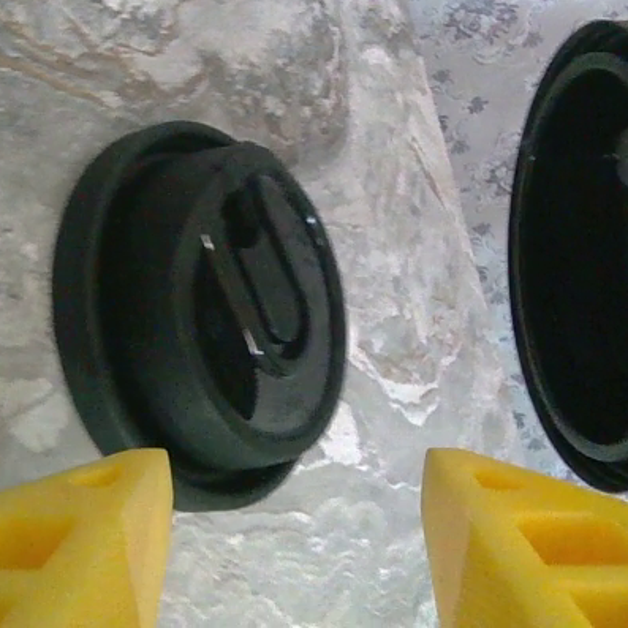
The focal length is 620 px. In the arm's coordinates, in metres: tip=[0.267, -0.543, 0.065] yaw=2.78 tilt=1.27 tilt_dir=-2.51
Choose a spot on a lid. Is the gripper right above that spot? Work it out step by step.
Lid: at (201, 320)
Where the gripper would land: (95, 497)
Gap right in the image ≈ 0.002 m
Gap up in the image ≈ 0.032 m
Image right, in the arm's axes = (cos(yaw), sin(yaw)) = (cos(2.78), sin(2.78)) = (-0.935, 0.354)
Image up, in the arm's axes = (-sin(yaw), cos(yaw)) = (-0.354, -0.935)
Move = gap right × image right + gap up × image up = 0.002 × (-0.935, 0.354) + 0.032 × (-0.354, -0.935) = (-0.013, -0.029) m
Target = tip + move = (0.267, -0.543) + (-0.013, -0.029) = (0.254, -0.572) m
Distance to move = √((-0.013)² + (-0.029)²) = 0.032 m
Lined up (within 0.02 m)? 0.032 ≥ 0.02, so no
